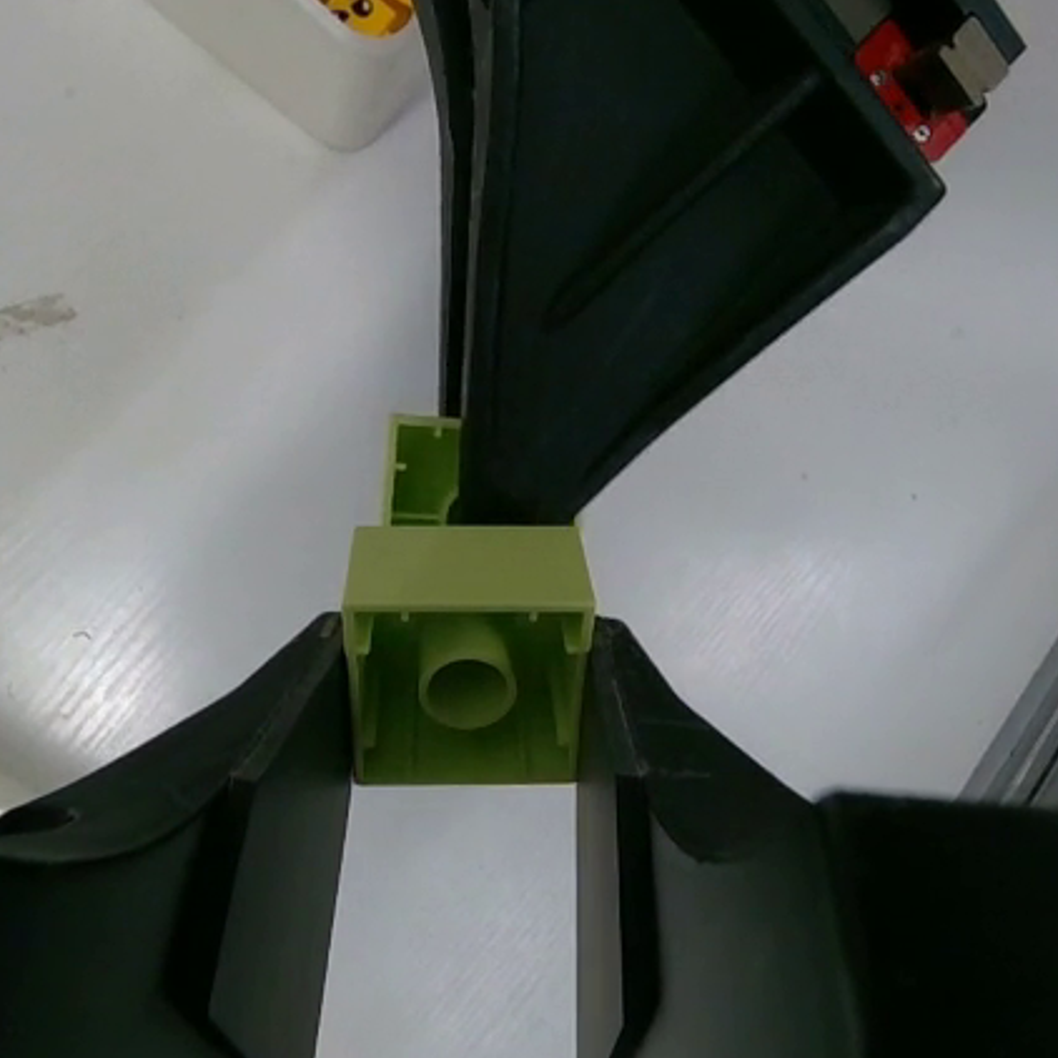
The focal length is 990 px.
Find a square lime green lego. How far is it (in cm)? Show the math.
Location: (467, 658)
Endpoints: (468, 527), (468, 783)
Apparent span = 783 - 527 = 256 px
Physical span ≈ 3.5 cm
Distance = focal length · physical span / apparent span = 990 · 3.5 / 256 = 13.5 cm
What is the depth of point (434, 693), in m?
0.129
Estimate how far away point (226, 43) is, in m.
0.322
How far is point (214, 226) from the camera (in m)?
0.337
